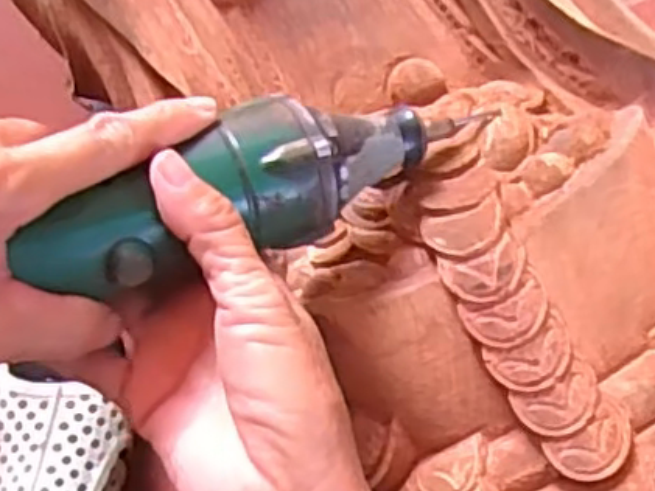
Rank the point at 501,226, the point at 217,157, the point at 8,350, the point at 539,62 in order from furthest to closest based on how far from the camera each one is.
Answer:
1. the point at 539,62
2. the point at 501,226
3. the point at 217,157
4. the point at 8,350

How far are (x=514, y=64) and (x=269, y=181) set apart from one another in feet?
0.50

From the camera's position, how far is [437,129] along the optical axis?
0.38 meters

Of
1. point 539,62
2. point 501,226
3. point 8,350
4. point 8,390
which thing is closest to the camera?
point 8,350

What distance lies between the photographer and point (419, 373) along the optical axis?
37.7cm

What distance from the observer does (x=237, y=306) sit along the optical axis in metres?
0.31

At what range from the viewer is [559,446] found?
35.9 centimetres

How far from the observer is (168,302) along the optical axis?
362 mm

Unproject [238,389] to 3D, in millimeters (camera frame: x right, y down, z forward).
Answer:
(-28, 47, 305)

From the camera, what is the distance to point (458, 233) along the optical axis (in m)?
0.37

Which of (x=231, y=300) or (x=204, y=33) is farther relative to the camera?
(x=204, y=33)

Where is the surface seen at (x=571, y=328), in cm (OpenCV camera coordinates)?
(9.9, 3.4, 36.7)

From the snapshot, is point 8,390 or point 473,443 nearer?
point 473,443

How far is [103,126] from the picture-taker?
1.017ft

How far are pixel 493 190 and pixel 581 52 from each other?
91 mm

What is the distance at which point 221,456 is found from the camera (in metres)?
0.31

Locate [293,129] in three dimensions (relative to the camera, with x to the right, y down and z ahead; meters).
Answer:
(-0.012, -0.042, 0.343)

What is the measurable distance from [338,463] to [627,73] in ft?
0.76

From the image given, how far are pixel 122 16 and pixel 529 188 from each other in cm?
19.6

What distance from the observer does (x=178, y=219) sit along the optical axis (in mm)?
309

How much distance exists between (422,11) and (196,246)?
18.6cm

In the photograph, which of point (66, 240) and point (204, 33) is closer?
point (66, 240)

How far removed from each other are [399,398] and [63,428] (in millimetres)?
226
